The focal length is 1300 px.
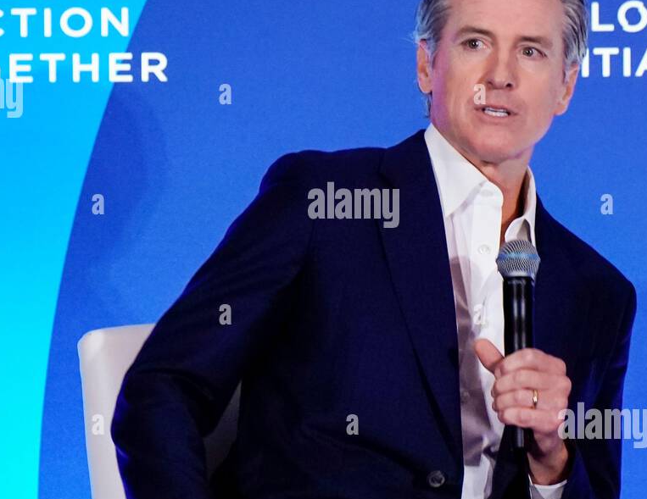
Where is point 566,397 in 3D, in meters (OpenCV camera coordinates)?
(0.54, 0.33, 2.89)

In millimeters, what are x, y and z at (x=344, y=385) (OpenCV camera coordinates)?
(49, 310, 2983)

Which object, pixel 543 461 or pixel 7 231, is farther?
pixel 7 231

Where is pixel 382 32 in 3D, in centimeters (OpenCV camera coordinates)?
(16, -58, 351)

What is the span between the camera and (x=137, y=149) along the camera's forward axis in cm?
353

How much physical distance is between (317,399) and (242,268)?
348 mm

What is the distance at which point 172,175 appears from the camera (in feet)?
11.6

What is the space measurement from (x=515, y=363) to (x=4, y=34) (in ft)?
5.59

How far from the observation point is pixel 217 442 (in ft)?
9.87

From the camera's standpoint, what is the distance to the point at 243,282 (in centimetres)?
296

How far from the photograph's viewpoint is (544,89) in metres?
3.30

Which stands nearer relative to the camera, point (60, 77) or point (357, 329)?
point (357, 329)

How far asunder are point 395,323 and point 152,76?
1.04 meters

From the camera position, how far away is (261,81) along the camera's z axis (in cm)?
352

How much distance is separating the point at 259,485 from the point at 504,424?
586mm

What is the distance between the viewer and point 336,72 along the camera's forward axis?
352 cm

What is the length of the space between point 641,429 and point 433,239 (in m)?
0.82

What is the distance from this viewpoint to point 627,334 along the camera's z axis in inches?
129

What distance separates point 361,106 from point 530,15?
0.53 m

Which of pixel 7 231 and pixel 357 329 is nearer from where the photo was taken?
pixel 357 329

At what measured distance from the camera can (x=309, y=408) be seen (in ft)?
9.81
